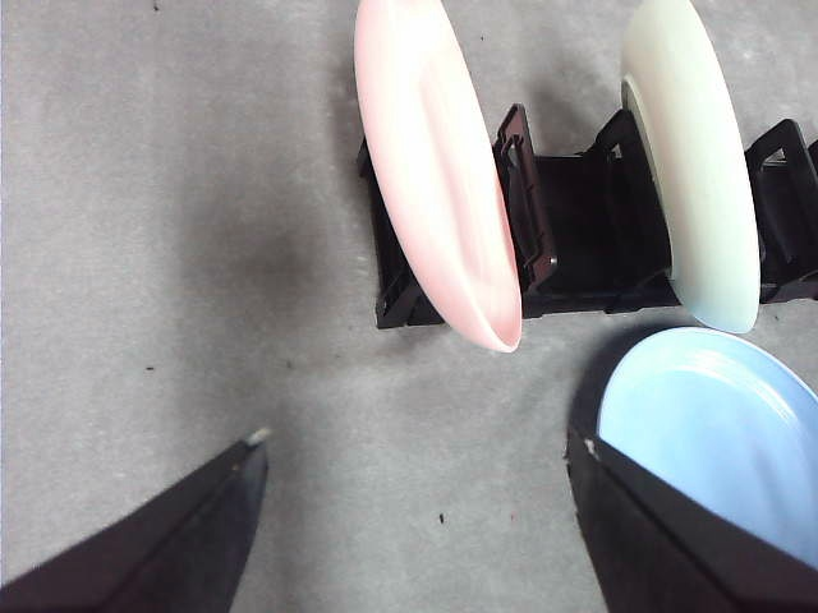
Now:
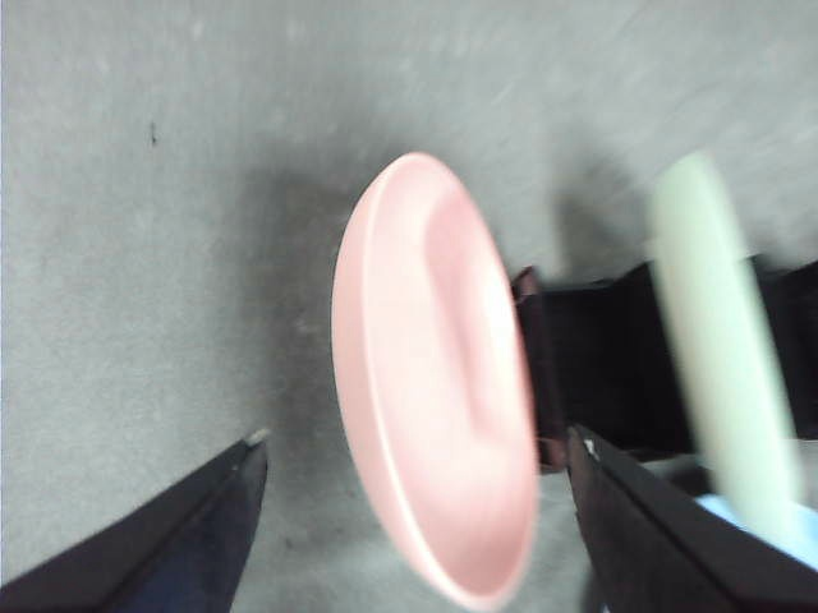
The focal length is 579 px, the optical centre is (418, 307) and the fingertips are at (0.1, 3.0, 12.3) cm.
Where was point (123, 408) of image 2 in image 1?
[125, 236]
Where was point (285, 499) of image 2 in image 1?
[285, 327]
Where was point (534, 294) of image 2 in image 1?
[522, 136]
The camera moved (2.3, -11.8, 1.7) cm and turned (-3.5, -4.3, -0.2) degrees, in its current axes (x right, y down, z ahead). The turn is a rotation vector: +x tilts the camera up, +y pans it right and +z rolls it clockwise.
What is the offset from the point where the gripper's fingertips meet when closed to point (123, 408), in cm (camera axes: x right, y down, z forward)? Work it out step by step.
Match in image 1: (125, 236)
Lens distortion: small
Without the rotation = (125, 236) rotated by (3.5, 4.3, 0.2) degrees = (176, 202)
Shift in y = 202 - 408 = -206 px
Pixels from centre = 202 - 307 = -105 px
Depth = (focal length * move down - pixels from centre * move ahead) / shift = (579 * (-11.8) - (-105) * 1.7) / (-206) = (-6832.2 - (-178.5)) / (-206) = -6653.7 / (-206) = 32.3 cm
Right of the camera = (x - centre x) * depth / focal length = (123 - 418) * 32.3 / 579 = -16.5 cm
Down from the camera = (y - centre y) * depth / focal length = (408 - 307) * 32.3 / 579 = 5.6 cm
Offset = (right, down, depth) - fingertips = (-16.5, 5.6, 32.3) - (0.1, 3.0, 12.3) = (-16.6, 2.6, 20.0) cm
If I closed now, would that point be between the fingertips? no
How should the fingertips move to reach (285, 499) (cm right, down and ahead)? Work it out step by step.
Match in image 1: (285, 327)
Lens distortion: small
Without the rotation = (285, 327) rotated by (3.5, 4.3, 0.2) degrees = (330, 291)
Shift in y = 291 - 499 = -208 px
Pixels from centre = 291 - 307 = -16 px
Depth = (focal length * move down - pixels from centre * move ahead) / shift = (579 * (-11.8) - (-16) * 1.7) / (-208) = (-6832.2 - (-27.2)) / (-208) = -6805 / (-208) = 32.7 cm
Right of the camera = (x - centre x) * depth / focal length = (285 - 418) * 32.7 / 579 = -7.5 cm
Down from the camera = (y - centre y) * depth / focal length = (499 - 307) * 32.7 / 579 = 10.8 cm
Offset = (right, down, depth) - fingertips = (-7.5, 10.8, 32.7) - (0.1, 3.0, 12.3) = (-7.6, 7.8, 20.4) cm
If I closed now, would that point be between the fingertips? no
